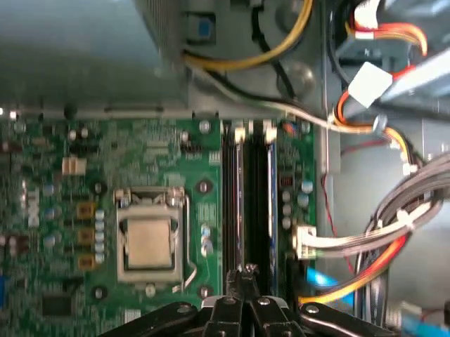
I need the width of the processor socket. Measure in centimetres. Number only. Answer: 4.5
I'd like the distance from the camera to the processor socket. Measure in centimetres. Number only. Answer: 19.4
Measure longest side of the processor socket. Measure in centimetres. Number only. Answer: 6.6
